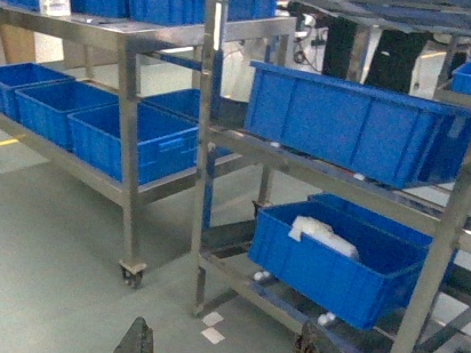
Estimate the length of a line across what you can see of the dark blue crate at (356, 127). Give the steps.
Actual size ~ 17.5 cm
Edges: (347, 168), (366, 86)
Size in pixels = sqrt((366 - 347)**2 + (168 - 86)**2) = 84 px
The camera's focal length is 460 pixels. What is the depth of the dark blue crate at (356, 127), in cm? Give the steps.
Depth = focal length * actual size / size in pixels = 460 * 17.5 / 84 = 95.8 cm
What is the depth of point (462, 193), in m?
0.796
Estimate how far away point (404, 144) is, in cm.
91.5
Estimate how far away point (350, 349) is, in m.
1.116
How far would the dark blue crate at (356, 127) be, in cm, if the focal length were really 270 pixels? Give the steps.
Depth = focal length * actual size / size in pixels = 270 * 17.5 / 84 = 56.2 cm
